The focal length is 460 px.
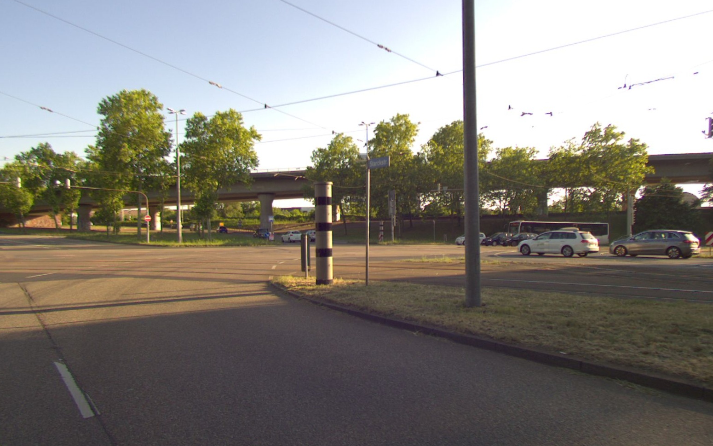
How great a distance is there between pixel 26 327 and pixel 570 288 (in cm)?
969

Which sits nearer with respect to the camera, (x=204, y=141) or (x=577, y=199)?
(x=204, y=141)

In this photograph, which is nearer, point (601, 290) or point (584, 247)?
point (601, 290)

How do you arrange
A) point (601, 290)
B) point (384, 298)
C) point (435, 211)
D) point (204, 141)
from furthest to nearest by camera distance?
point (435, 211)
point (204, 141)
point (601, 290)
point (384, 298)

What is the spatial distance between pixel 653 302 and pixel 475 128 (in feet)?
13.1

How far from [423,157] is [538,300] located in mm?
60033

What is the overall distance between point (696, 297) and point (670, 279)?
3.72 meters

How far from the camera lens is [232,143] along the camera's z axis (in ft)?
183

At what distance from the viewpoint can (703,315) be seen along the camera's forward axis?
19.8ft

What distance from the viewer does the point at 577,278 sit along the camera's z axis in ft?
36.7

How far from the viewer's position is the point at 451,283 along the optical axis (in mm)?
10801

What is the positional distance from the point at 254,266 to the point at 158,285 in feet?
19.5

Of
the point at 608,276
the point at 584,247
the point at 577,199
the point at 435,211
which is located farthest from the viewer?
the point at 577,199

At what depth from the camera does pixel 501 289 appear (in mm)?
8829

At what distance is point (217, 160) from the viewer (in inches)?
2355

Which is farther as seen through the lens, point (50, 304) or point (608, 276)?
point (608, 276)

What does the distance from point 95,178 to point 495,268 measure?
2527 inches

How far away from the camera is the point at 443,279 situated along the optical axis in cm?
1193

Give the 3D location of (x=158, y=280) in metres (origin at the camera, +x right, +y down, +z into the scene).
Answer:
(-5.78, 1.63, 13.53)

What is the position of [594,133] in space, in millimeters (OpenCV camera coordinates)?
(36444, -13353, 69936)

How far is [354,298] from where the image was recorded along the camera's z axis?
807 centimetres

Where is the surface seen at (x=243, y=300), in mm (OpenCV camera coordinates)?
(-2268, 1524, 9244)

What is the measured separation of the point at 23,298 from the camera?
10481 millimetres
